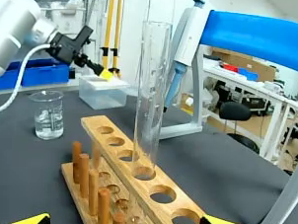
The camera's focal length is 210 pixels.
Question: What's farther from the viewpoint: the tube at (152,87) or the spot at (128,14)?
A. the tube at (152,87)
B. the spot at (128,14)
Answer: B

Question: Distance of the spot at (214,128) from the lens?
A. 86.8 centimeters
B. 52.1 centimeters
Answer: B

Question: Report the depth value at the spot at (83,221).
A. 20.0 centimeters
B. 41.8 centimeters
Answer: A

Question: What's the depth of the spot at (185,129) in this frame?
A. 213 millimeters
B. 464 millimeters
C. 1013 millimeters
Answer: B

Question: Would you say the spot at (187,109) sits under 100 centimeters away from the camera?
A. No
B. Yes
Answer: A

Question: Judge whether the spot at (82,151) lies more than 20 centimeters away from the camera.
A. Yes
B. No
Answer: A

